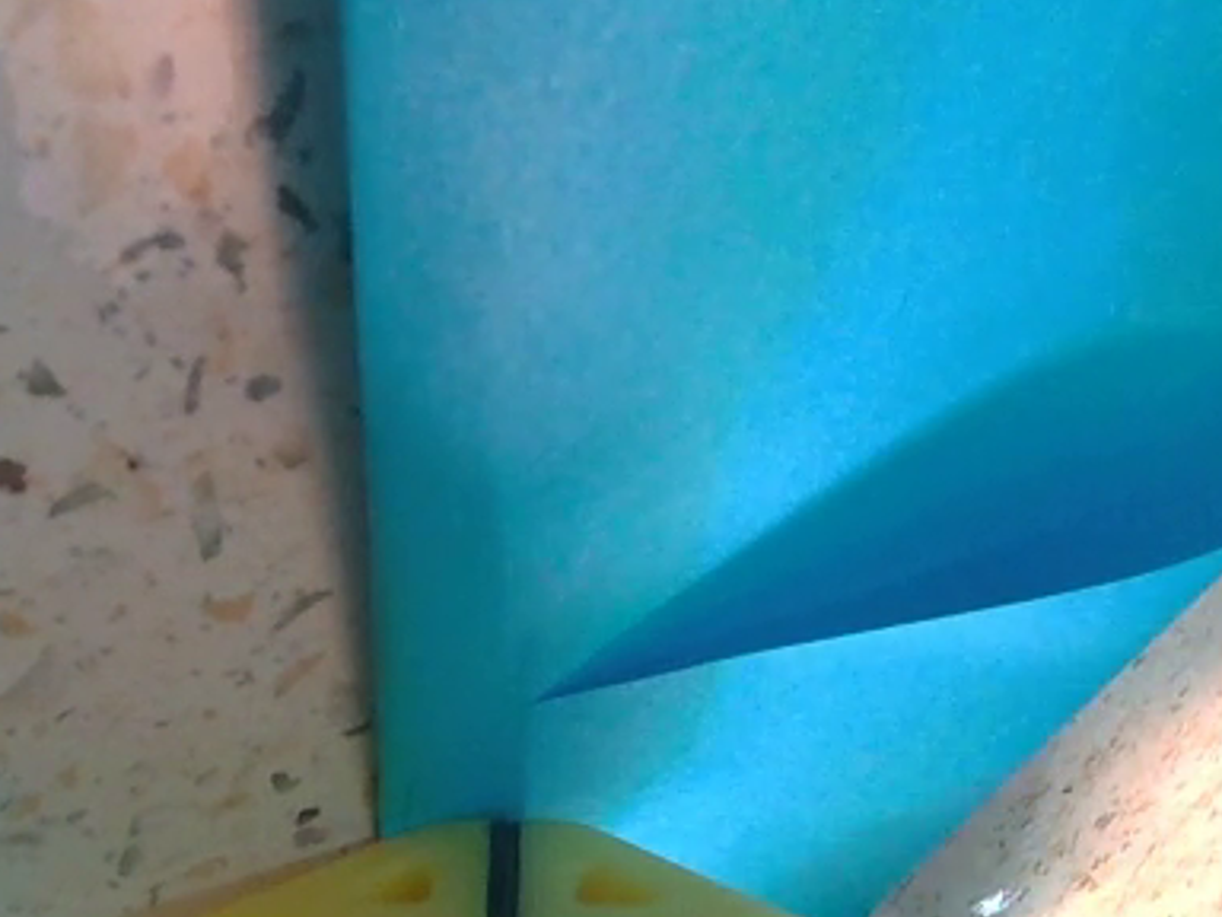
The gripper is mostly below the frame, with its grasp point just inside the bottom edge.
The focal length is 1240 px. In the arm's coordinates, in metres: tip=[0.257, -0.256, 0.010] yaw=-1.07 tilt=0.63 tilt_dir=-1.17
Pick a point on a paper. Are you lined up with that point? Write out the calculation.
Paper: pixel (806, 141)
Where the gripper would land if lowered vertically: (486, 863)
Gap right in the picture: about 0.025 m
Gap up in the picture: about 0.051 m
Picture right, in the arm's axes = (cos(yaw), sin(yaw)) = (cos(-1.07), sin(-1.07)) = (0.480, -0.877)
Picture up, in the arm's axes = (-sin(yaw), cos(yaw)) = (0.877, 0.480)
Move = gap right * picture right + gap up * picture up = 0.025 * (0.480, -0.877) + 0.051 * (0.877, 0.480) = (0.057, 0.003) m
New position = tip + move = (0.257, -0.256) + (0.057, 0.003) = (0.314, -0.253) m
Distance to move = sqrt(0.057^2 + 0.003^2) = 0.057 m
Lined up (within 0.02 m)? 0.057 >= 0.02, so no
